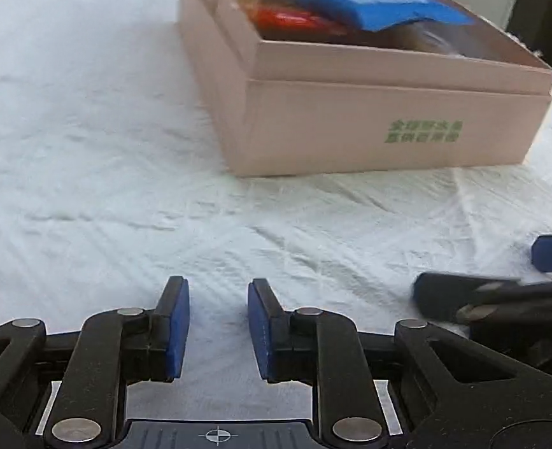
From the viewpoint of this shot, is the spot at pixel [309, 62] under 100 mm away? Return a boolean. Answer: false
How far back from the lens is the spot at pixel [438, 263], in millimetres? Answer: 204 mm
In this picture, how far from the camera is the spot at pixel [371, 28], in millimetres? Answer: 227 mm
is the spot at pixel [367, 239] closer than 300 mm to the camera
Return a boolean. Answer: true
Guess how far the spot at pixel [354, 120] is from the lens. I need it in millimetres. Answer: 217 mm
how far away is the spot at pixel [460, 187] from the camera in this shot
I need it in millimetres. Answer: 250 mm
